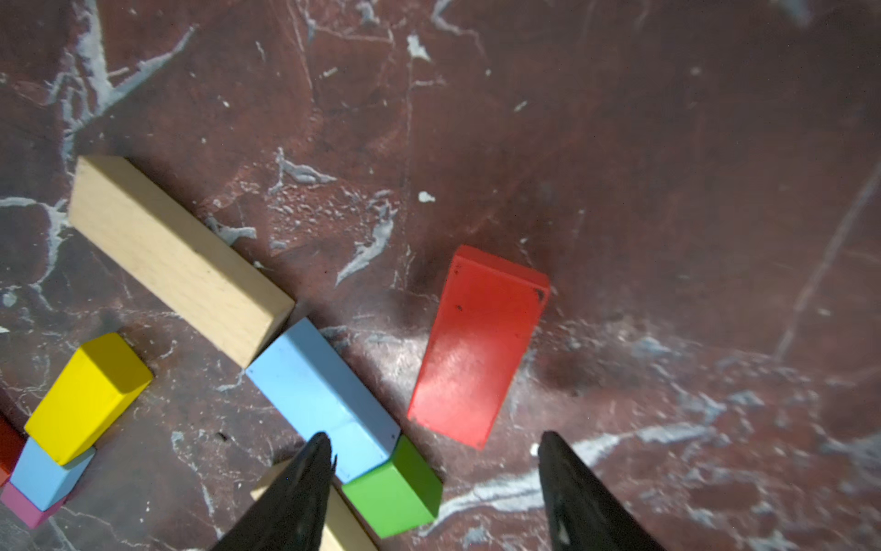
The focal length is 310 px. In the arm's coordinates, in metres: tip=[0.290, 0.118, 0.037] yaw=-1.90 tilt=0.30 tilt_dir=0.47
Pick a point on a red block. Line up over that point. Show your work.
Red block: at (477, 348)
Spot straight below the gripper: (444, 414)
Offset right in the image ≈ 0.010 m
Offset up in the image ≈ 0.026 m
Image right, in the arm's axes = (cos(yaw), sin(yaw)) = (cos(-1.90), sin(-1.90)) = (-0.323, -0.946)
Image up, in the arm's axes = (-sin(yaw), cos(yaw)) = (0.946, -0.323)
Move = offset right * image right + offset up * image up = 0.010 * (-0.323, -0.946) + 0.026 * (0.946, -0.323) = (0.021, -0.018) m
New position = tip + move = (0.290, 0.118) + (0.021, -0.018) = (0.311, 0.100) m
Distance to move = sqrt(0.021^2 + (-0.018)^2) = 0.028 m
Lined up before the move (within 0.02 m)? 0.028 >= 0.02, so no
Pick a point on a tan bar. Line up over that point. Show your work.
Tan bar: at (175, 258)
Spot straight below the gripper: (444, 414)
Offset right in the image ≈ -0.102 m
Offset up in the image ≈ 0.048 m
Image right, in the arm's axes = (cos(yaw), sin(yaw)) = (cos(-1.90), sin(-1.90)) = (-0.323, -0.946)
Image up, in the arm's axes = (-sin(yaw), cos(yaw)) = (0.946, -0.323)
Move = offset right * image right + offset up * image up = -0.102 * (-0.323, -0.946) + 0.048 * (0.946, -0.323) = (0.078, 0.081) m
New position = tip + move = (0.290, 0.118) + (0.078, 0.081) = (0.368, 0.199) m
Distance to move = sqrt(0.078^2 + 0.081^2) = 0.112 m
Lined up before the move (within 0.02 m)? 0.112 >= 0.02, so no
